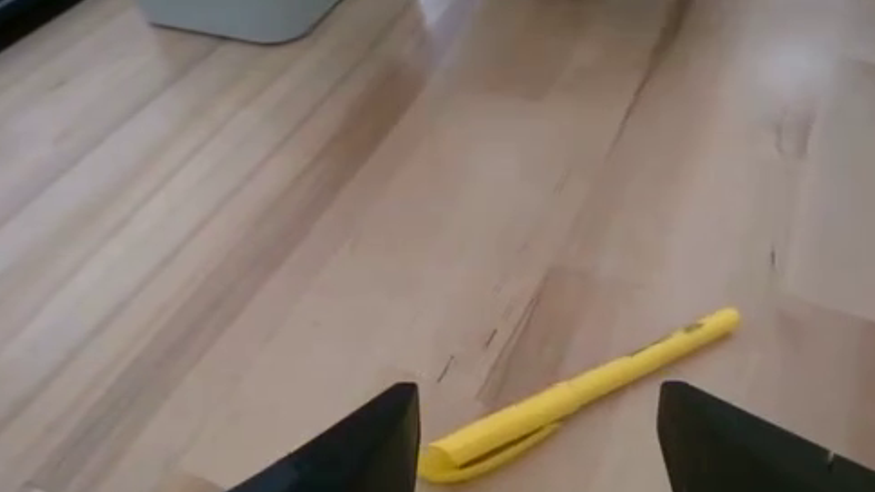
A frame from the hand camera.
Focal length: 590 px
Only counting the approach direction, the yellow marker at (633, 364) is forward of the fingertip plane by 10.3 cm.
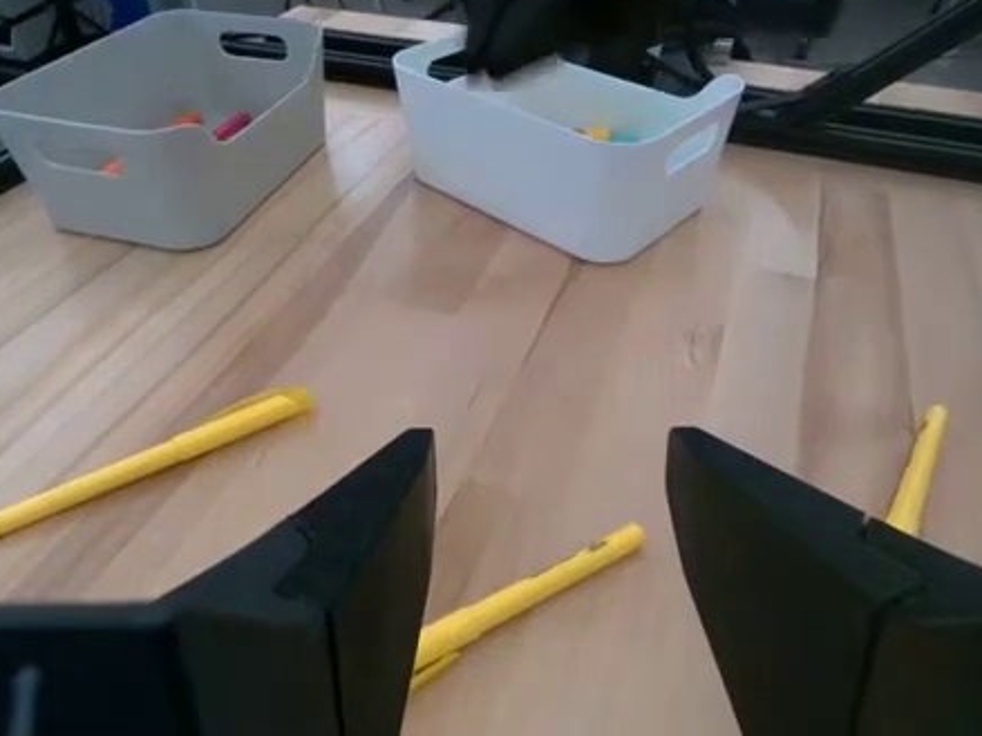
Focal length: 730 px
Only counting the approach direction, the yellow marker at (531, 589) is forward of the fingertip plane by 11.9 cm.
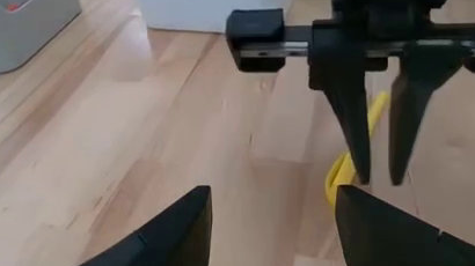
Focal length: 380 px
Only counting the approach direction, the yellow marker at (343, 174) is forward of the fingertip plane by 15.1 cm.
